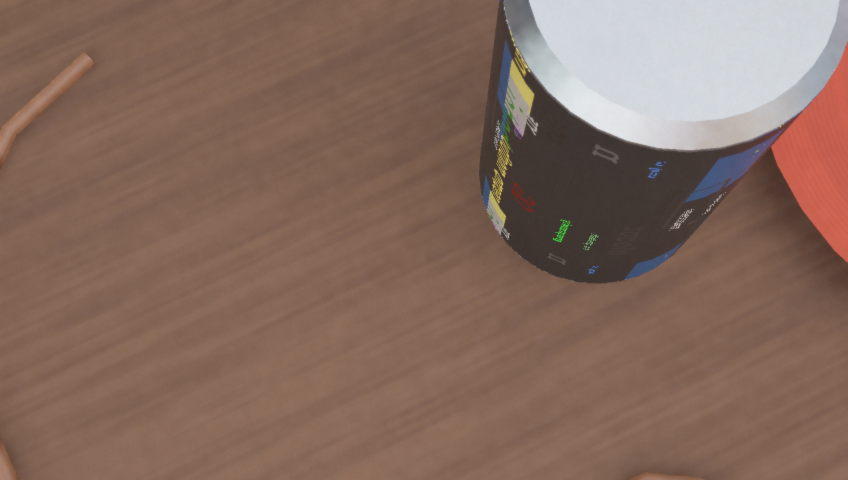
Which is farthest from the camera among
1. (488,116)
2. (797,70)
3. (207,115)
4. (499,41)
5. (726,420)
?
(207,115)

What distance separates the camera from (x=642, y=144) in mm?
194

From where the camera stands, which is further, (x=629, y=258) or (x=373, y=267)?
(x=373, y=267)

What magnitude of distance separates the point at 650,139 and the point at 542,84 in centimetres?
2.2

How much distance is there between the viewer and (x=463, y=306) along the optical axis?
30.7 centimetres

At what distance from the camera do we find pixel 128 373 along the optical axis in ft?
0.995

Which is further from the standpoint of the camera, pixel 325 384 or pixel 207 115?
pixel 207 115

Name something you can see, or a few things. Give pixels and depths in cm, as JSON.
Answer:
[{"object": "can", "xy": [639, 119], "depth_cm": 19.2}]

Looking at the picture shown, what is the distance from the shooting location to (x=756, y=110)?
19.2 centimetres

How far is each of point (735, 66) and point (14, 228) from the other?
8.49 inches

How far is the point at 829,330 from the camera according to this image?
0.998ft

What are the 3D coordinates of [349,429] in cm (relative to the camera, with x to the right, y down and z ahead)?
(-2.1, 5.3, 29.9)

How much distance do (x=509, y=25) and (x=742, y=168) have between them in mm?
58

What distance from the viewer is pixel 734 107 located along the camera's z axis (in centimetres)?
19.2

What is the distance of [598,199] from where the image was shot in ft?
0.754

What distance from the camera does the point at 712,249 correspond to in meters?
0.311

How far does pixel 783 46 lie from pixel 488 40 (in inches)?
5.64

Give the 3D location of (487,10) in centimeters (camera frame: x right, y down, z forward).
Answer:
(2.0, -7.1, 33.0)
